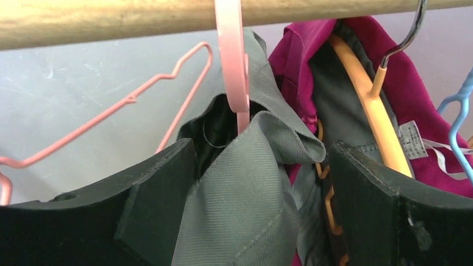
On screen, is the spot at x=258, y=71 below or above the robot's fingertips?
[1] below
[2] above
2
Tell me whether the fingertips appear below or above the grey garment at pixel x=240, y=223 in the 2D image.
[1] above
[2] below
1
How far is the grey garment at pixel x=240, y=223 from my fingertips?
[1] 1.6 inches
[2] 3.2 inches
1
